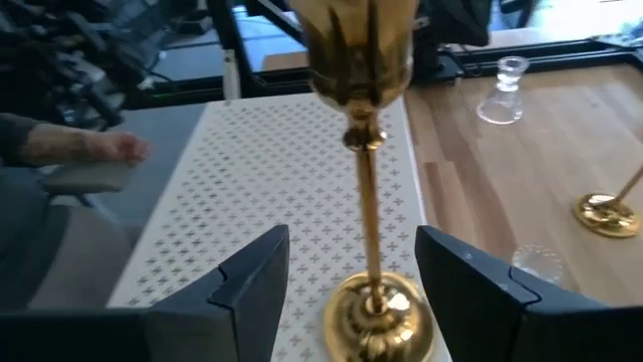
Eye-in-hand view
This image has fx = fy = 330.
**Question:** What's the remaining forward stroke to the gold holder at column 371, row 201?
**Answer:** 7 mm

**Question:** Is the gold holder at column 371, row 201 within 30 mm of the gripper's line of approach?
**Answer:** yes

